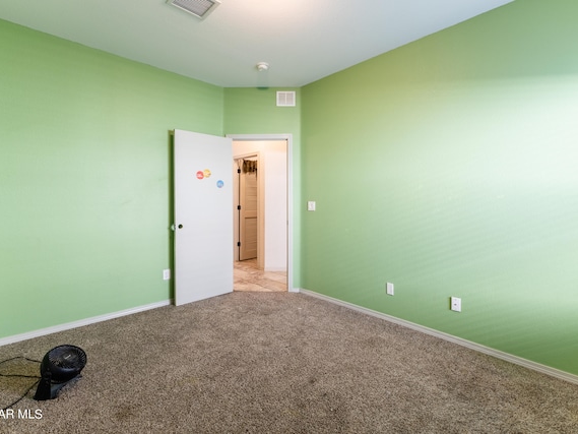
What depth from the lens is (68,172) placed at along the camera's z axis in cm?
266

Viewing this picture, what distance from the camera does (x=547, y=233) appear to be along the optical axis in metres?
1.92

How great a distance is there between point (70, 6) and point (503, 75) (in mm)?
3306

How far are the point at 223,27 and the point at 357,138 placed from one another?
1638mm

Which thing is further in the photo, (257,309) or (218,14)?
(257,309)

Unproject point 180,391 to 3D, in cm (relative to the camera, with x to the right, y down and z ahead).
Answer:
(-68, 111, 180)

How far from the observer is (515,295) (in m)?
2.08

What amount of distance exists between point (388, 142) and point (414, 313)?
1684mm

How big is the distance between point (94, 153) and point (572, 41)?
3.93 m

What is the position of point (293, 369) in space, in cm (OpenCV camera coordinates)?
(3, 110, 202)

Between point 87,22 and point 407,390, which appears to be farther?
point 87,22

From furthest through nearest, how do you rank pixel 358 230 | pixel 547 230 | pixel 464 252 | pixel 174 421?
1. pixel 358 230
2. pixel 464 252
3. pixel 547 230
4. pixel 174 421

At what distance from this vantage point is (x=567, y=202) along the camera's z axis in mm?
1834

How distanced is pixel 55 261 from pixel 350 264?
289 centimetres

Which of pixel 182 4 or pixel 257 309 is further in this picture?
pixel 257 309

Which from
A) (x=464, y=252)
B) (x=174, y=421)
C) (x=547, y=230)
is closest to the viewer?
(x=174, y=421)

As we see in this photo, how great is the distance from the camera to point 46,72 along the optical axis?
2.54 meters

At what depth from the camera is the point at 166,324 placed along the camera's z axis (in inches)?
110

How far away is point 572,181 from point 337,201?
1970 mm

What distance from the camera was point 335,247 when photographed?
3.34 metres

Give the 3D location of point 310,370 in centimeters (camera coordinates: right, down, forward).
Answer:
(16, 110, 201)

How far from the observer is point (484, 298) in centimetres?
222

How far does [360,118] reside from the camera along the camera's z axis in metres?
3.03
